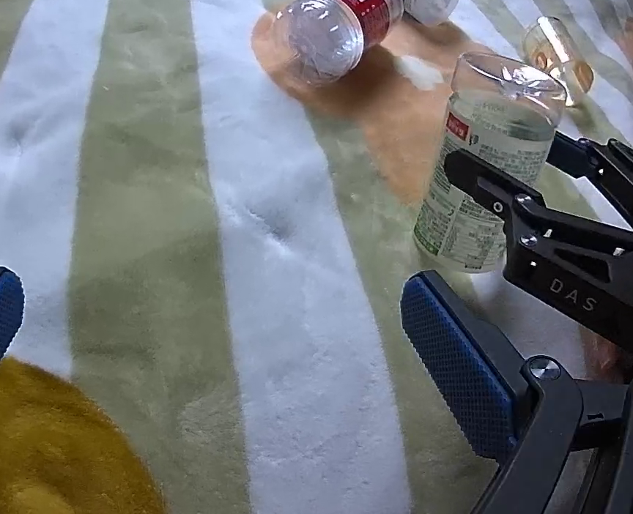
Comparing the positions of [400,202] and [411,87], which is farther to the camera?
[411,87]

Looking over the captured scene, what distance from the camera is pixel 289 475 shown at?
175 millimetres

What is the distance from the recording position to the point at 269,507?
16.6cm

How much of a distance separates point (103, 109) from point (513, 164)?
0.233m

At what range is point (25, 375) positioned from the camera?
15.6cm

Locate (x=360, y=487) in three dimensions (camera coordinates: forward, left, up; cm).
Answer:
(18.0, -2.4, -10.2)

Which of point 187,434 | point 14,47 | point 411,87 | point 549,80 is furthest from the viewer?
point 411,87

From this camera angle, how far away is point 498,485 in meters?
0.058

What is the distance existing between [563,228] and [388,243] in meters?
0.101

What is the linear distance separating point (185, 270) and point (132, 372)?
5.5 cm

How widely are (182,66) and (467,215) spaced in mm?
211

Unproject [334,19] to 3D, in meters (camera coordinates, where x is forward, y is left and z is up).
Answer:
(0.273, -0.017, 0.156)

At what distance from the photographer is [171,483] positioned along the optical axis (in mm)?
158

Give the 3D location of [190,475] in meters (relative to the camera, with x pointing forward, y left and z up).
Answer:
(0.162, 0.044, -0.090)

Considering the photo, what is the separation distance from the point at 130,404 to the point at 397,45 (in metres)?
0.356

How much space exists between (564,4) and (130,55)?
62.7cm

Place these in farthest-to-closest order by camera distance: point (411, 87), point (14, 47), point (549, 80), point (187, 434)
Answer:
point (411, 87) > point (14, 47) > point (549, 80) > point (187, 434)

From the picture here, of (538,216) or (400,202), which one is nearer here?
(538,216)

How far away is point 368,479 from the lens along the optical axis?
7.18 inches

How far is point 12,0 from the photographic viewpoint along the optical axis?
0.882 feet

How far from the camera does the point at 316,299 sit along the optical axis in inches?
8.64

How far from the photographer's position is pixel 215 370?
18.7cm
